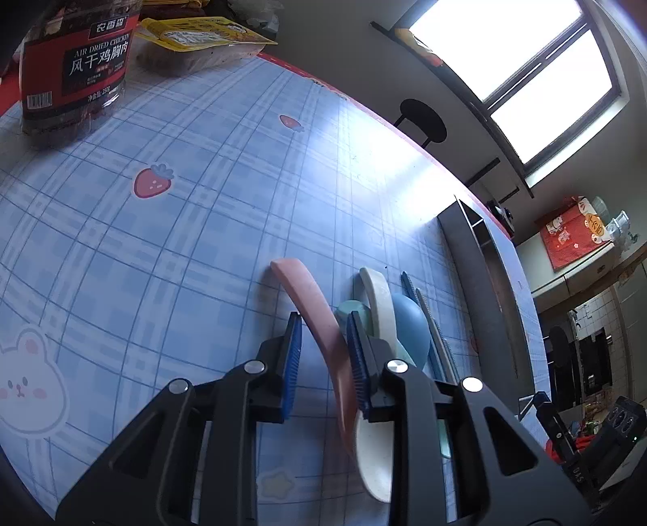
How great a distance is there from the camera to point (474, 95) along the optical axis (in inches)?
37.47

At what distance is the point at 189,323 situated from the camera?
0.101m

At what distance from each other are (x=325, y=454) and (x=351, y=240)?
14.8cm

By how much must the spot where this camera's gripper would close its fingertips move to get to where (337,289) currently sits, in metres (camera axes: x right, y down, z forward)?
(0.009, -0.016, 0.029)

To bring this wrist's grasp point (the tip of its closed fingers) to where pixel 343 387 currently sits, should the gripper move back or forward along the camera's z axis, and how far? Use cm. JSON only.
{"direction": "back", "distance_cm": 2.9}

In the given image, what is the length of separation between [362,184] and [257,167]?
0.112 meters

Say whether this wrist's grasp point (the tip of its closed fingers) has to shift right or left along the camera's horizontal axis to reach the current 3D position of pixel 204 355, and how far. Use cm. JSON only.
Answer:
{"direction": "left", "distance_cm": 5.3}

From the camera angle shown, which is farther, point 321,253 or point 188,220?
point 321,253

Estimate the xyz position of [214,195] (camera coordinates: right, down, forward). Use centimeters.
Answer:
(-6.7, -4.0, 14.1)

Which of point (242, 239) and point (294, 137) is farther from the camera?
point (294, 137)

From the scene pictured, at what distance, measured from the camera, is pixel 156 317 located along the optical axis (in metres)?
0.093

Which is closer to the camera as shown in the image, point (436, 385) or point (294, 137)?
point (436, 385)

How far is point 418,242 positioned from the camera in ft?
0.813

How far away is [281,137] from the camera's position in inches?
8.15

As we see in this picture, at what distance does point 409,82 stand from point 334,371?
1223 mm

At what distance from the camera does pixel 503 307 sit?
27.2 centimetres

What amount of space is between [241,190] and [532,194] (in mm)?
1995

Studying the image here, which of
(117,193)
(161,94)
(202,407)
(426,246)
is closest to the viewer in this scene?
(202,407)

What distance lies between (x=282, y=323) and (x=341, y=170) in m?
0.166

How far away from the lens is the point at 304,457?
9.5 centimetres

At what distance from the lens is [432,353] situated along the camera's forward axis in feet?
0.578

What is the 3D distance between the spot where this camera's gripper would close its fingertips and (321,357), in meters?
0.019

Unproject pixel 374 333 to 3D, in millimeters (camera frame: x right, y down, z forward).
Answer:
(28, 41, 131)

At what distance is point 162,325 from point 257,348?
48 mm

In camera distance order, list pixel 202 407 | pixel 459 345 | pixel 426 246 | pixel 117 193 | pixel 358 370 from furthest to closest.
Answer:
pixel 426 246
pixel 459 345
pixel 117 193
pixel 358 370
pixel 202 407

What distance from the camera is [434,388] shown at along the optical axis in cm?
6.7

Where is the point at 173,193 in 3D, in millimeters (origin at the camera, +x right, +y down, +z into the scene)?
(-89, -39, 125)
